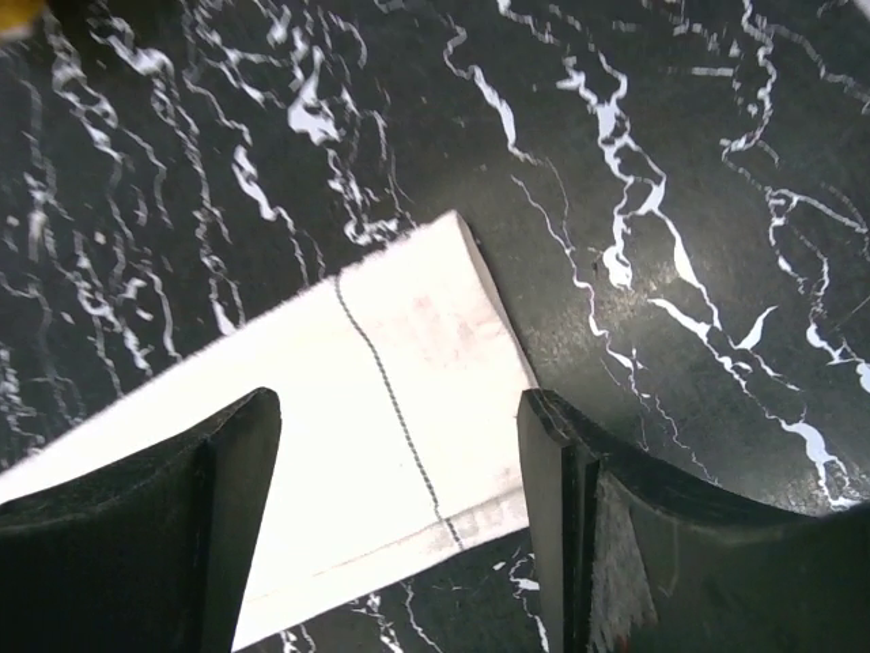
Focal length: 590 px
How far must I push the gripper forward so the fingertips line up with the towel at x=388, y=357, in cm? No need to be exact.
=> 11
Checking alignment with the towel at x=388, y=357: does the arm go left or right?
=> left
